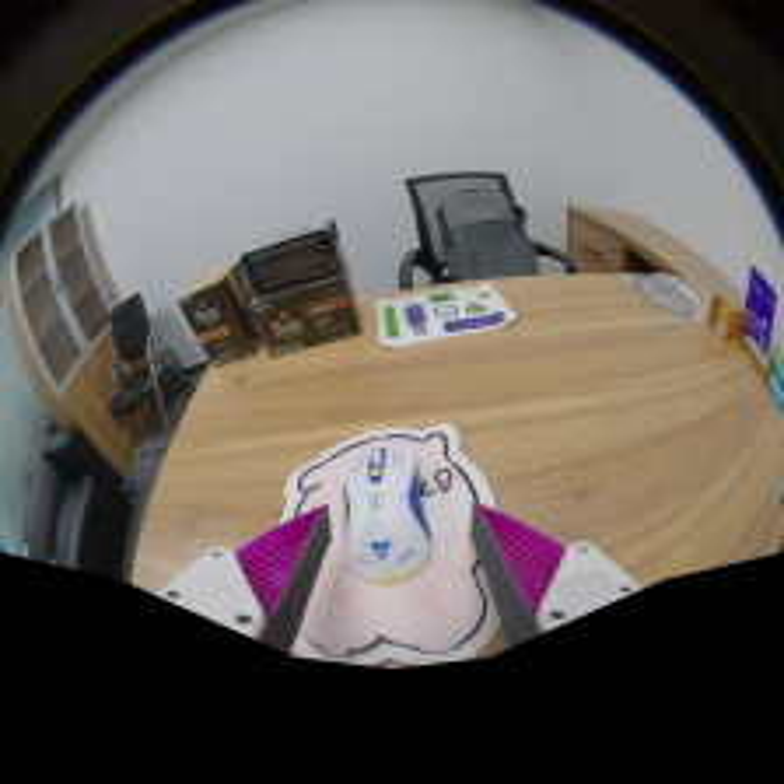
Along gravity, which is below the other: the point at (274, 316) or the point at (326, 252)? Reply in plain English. Of the point at (274, 316) and the point at (326, 252), the point at (274, 316) is lower.
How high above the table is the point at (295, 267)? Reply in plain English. The point at (295, 267) is 5.0 inches above the table.
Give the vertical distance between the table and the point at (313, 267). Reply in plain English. Relative to the table, the height of the point at (313, 267) is 4.7 inches.
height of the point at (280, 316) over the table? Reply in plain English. Measured up from the table, the point at (280, 316) is at 2.6 inches.
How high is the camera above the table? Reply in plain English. The camera is 9.8 inches above the table.
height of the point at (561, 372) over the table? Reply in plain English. Measured up from the table, the point at (561, 372) is at 0.0 inches.
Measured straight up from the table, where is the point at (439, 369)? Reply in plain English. The point at (439, 369) is 0.0 inches above the table.
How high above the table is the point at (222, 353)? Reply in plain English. Relative to the table, the height of the point at (222, 353) is 1.0 inches.
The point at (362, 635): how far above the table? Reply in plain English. Relative to the table, the height of the point at (362, 635) is 0.7 inches.
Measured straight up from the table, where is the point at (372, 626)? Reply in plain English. The point at (372, 626) is 0.7 inches above the table.
